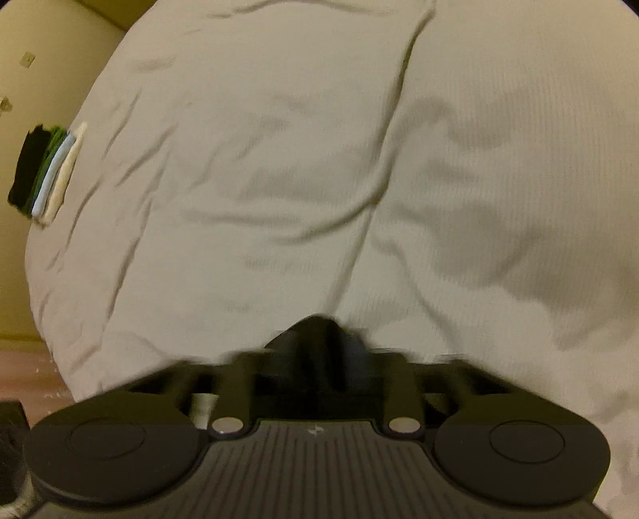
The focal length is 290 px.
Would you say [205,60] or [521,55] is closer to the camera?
[521,55]

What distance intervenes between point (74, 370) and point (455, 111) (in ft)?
1.751

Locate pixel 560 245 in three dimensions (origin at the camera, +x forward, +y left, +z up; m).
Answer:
(0.129, -0.138, 0.017)

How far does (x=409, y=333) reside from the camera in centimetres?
18.8

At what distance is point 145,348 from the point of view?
0.871 ft

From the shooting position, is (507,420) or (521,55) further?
(521,55)

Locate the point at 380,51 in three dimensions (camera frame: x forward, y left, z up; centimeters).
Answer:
(21.7, -5.9, 20.4)

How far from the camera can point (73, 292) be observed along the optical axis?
35.7 cm

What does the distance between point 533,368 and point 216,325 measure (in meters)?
0.235

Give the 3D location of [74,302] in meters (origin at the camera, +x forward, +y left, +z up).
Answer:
(0.351, 0.366, -0.041)

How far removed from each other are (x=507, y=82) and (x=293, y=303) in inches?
8.59

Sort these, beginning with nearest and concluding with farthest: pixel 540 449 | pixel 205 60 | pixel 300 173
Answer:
pixel 540 449 < pixel 300 173 < pixel 205 60

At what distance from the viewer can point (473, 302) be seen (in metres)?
0.166

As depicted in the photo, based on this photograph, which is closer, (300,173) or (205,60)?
(300,173)

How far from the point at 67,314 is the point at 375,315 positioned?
0.454m

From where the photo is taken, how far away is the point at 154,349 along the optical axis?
0.853 ft

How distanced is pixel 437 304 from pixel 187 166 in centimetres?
28.9

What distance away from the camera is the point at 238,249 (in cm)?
25.1

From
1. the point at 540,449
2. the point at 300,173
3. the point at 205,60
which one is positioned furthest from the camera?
the point at 205,60

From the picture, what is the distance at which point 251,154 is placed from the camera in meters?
0.263

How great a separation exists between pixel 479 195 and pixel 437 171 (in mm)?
31

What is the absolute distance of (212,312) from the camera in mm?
243

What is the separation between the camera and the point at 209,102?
0.310 metres
